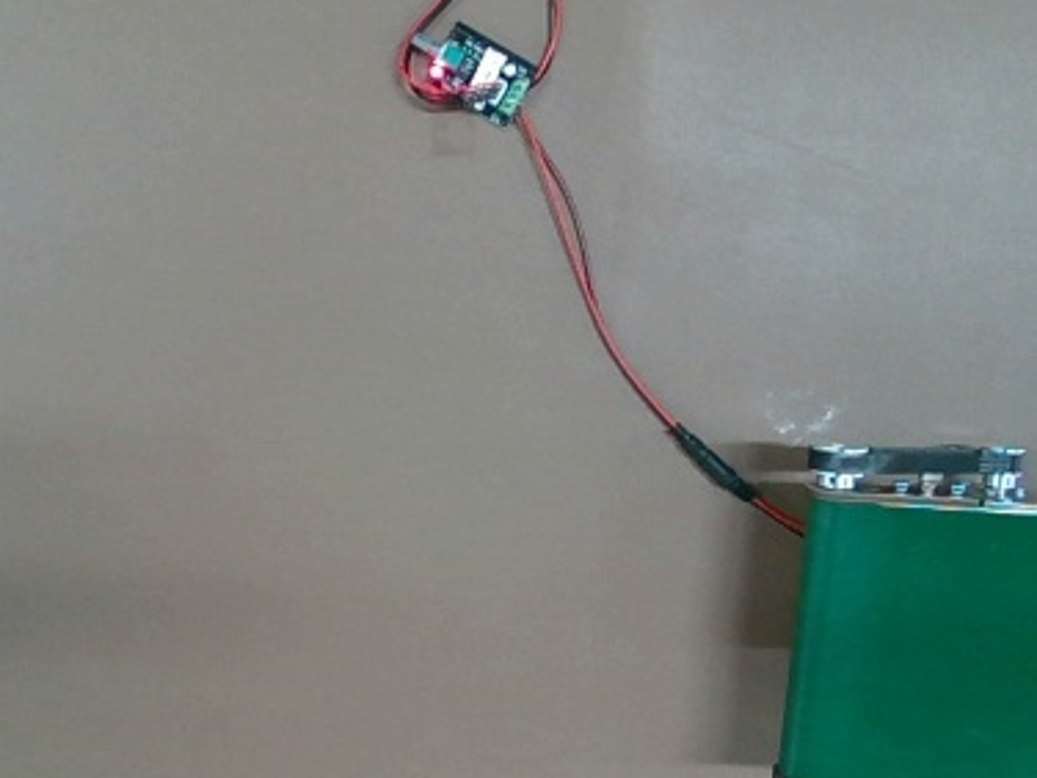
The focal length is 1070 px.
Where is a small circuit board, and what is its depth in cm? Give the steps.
Location: (484, 73)
Endpoints: (431, 45), (523, 100)
Size in pixels = √((523 − 431)² + (100 − 45)²) = 107 px
Physical size ≈ 5.5 cm
Depth = focal length × physical size / size in pixels = 1070 × 5.5 / 107 = 55.0 cm
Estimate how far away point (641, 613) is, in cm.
60.6
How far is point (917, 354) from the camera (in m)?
0.584
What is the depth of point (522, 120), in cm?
56.3
